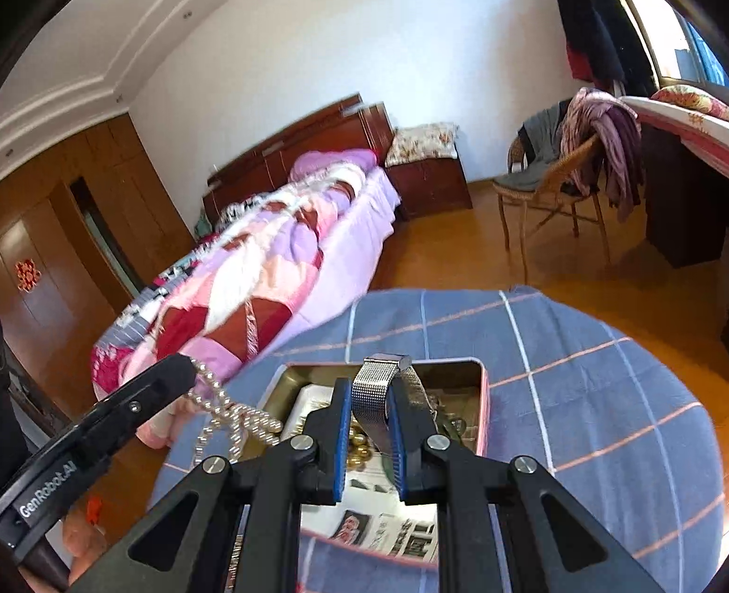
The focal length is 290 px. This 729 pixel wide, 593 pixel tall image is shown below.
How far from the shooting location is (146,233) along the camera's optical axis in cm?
247.0

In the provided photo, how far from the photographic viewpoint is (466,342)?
26.0 centimetres

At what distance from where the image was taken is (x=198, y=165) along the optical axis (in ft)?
8.189

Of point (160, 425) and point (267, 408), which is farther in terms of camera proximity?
point (160, 425)

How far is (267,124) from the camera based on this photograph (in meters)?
2.129

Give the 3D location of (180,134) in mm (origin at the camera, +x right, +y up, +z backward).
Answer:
(-1990, 1801, -2299)

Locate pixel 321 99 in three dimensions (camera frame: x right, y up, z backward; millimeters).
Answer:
(-350, 1602, -1921)

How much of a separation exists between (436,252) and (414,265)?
15.2cm

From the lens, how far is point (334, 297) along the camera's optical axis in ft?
3.269

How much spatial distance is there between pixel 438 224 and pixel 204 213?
2379mm

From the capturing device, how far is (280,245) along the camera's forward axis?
0.861 meters

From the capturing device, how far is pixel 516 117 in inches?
64.52

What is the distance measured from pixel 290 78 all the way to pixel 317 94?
30.7 centimetres

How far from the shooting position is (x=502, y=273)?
4.035 ft

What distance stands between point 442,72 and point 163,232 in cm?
322.0

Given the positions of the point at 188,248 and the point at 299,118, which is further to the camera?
the point at 188,248

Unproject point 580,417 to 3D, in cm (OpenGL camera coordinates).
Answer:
(15.9, -8.6, -15.3)

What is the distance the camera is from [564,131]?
0.671 m

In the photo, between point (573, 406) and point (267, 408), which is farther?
point (267, 408)

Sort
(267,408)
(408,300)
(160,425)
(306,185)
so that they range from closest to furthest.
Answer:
(267,408) → (408,300) → (160,425) → (306,185)

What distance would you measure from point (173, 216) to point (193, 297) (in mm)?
2848

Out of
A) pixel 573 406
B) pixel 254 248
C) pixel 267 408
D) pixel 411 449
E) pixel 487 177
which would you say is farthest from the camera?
pixel 487 177

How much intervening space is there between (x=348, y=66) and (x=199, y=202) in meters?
2.166
